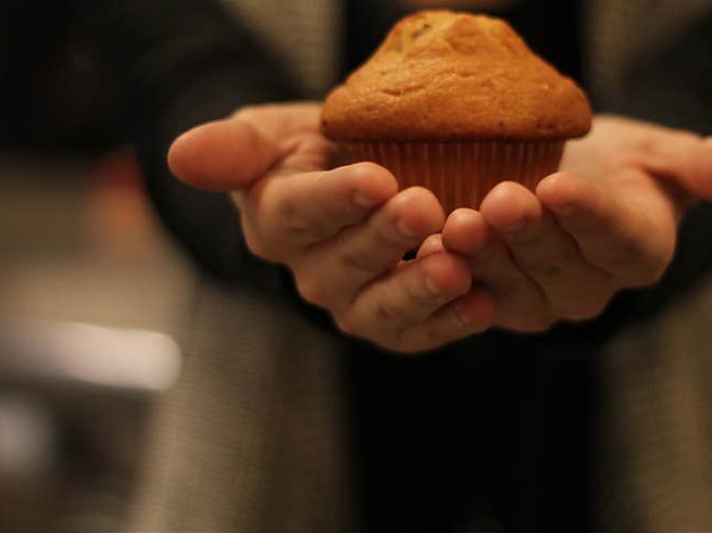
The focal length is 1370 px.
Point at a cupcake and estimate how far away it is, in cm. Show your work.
Pixel: (457, 108)
Opposite edges: (326, 99), (589, 116)
Span in pixels = sqrt((589 - 326)^2 + (116 - 99)^2) = 264 px
Physical span: about 7.3 cm
Distance from the camera = focal length * physical span / span in pixels = 1370 * 7.3 / 264 = 37.9 cm
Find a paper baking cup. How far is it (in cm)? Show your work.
Pixel: (461, 165)
Opposite edges: (346, 152), (557, 167)
Span in pixels = sqrt((557 - 346)^2 + (167 - 152)^2) = 212 px
Physical span: about 5.8 cm
Distance from the camera = focal length * physical span / span in pixels = 1370 * 5.8 / 212 = 37.5 cm
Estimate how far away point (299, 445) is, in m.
0.525
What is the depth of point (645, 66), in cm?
46.5
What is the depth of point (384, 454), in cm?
53.9
